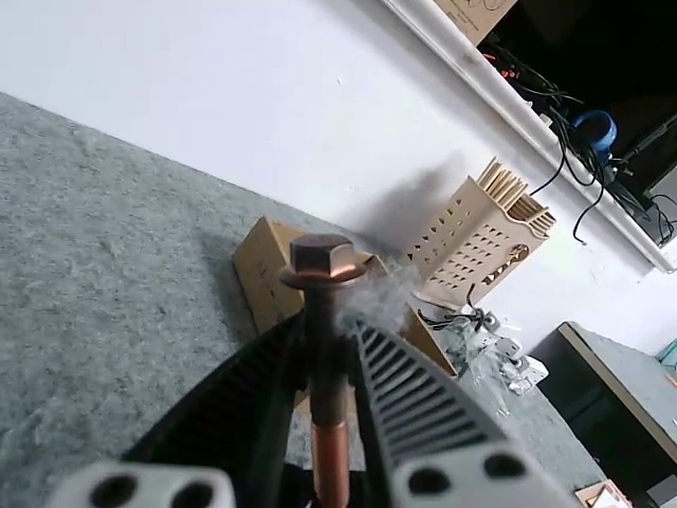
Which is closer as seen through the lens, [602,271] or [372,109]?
[372,109]

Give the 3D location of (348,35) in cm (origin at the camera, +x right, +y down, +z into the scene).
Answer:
(1.0, -20.8, 45.6)

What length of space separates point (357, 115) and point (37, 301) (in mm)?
370

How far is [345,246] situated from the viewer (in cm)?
12.4

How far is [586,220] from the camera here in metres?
0.810

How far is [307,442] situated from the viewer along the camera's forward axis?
0.969 ft

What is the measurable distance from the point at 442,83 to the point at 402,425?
0.512 m

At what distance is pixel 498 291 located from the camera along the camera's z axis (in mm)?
850

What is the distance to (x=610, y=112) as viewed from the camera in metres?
0.860

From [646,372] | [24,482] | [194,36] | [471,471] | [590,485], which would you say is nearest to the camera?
[471,471]

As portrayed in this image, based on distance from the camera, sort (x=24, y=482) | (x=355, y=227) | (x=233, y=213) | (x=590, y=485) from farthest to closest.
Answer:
(x=355, y=227), (x=590, y=485), (x=233, y=213), (x=24, y=482)

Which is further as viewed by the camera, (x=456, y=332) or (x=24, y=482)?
(x=456, y=332)

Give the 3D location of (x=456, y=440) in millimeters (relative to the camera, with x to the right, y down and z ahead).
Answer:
(21, 33, 86)

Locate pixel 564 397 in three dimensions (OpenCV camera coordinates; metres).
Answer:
(0.501, 0.316, 1.065)

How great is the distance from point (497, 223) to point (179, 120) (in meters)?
0.359

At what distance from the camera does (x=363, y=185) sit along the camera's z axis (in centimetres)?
59.5

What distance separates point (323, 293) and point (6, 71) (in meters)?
0.376

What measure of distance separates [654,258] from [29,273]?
1116mm

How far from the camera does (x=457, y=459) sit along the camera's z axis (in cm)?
8.0

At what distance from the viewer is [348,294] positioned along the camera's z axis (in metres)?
0.126

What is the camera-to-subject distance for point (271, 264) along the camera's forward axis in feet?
1.168

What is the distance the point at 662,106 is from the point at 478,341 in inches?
27.84

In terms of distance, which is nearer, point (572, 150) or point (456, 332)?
point (456, 332)
